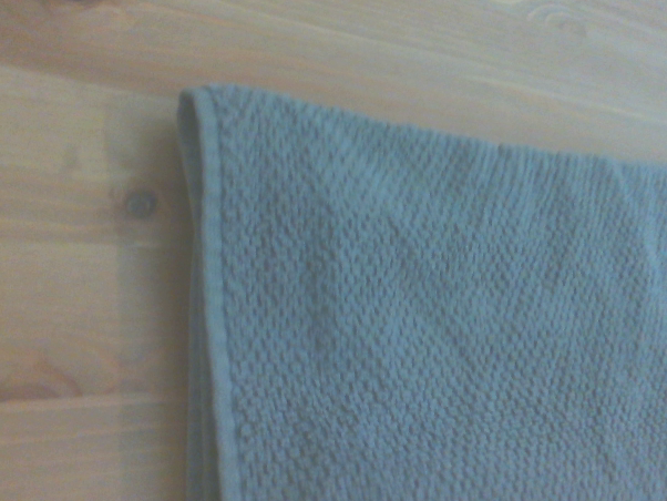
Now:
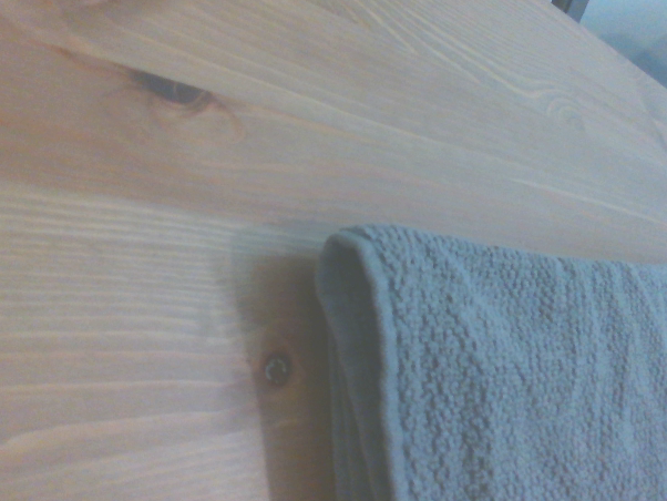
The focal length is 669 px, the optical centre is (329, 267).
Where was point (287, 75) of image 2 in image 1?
out of view
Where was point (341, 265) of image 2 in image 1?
[185, 117]
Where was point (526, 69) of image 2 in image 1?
out of view
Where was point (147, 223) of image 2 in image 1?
[27, 84]
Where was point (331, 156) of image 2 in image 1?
[228, 46]
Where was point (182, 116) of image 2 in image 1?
[71, 8]
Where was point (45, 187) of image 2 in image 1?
out of view
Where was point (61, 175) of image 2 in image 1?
out of view
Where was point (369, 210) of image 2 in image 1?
[266, 92]
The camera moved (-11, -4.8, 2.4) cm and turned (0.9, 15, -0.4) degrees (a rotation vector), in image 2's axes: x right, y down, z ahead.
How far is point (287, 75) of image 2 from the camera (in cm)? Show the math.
In image 1: out of view, so can't triangulate
Depth: about 22.4 cm
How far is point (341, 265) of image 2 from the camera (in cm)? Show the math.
In image 1: (185, 117)
Lens distortion: small
Corrected for the turn = (185, 117) rotated by (-0.9, -15, 0.4) degrees = (-12, 112)
Disparity in x = -12 - 341 = -353 px
Pixels from centre = -12 - 329 = -341 px
Depth = (focal length * move right - pixels from centre * move ahead) / disparity = (669 * (-11) - (-341) * 2.4) / (-353) = (-7359 - (-818.4)) / (-353) = -6540.6 / (-353) = 18.5 cm
